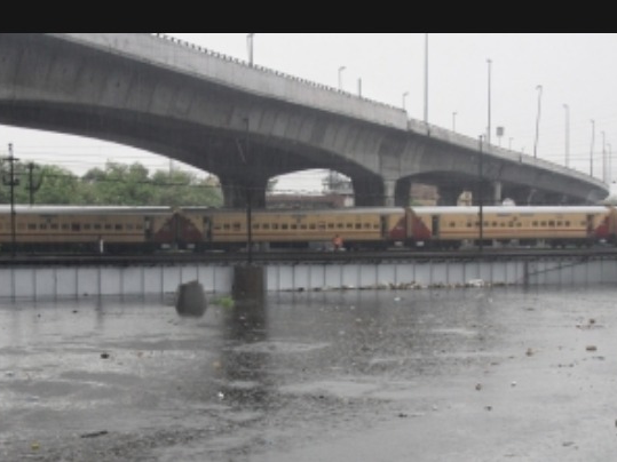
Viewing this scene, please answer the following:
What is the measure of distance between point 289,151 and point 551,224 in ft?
63.0

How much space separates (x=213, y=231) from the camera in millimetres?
62262

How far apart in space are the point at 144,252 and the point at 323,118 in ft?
47.2

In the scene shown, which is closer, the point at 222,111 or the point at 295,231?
the point at 222,111

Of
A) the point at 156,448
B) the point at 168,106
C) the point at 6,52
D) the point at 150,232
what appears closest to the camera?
the point at 156,448

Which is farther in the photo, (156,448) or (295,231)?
(295,231)

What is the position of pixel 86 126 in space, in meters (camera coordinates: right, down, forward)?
(-11.75, -5.54, 51.99)

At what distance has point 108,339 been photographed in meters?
29.8

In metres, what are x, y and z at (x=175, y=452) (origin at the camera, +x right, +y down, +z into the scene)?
(-2.03, 3.38, 15.01)

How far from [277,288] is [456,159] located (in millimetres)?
30444

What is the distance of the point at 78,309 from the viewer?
40.7 m

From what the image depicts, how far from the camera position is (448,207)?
67899 millimetres

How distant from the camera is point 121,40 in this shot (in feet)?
131

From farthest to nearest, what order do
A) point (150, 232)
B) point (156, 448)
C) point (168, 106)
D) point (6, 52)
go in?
point (150, 232)
point (168, 106)
point (6, 52)
point (156, 448)

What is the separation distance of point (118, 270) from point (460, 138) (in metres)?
34.7

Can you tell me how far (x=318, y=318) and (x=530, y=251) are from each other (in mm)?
31984

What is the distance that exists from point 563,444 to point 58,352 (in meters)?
15.4

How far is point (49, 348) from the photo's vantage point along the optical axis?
27610mm

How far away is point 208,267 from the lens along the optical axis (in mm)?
49146

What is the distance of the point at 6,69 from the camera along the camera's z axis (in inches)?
1455

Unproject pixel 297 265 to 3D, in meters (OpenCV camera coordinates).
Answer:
(-0.59, 1.81, 51.03)

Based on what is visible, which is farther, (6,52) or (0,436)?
(6,52)

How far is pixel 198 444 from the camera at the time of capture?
51.1 feet
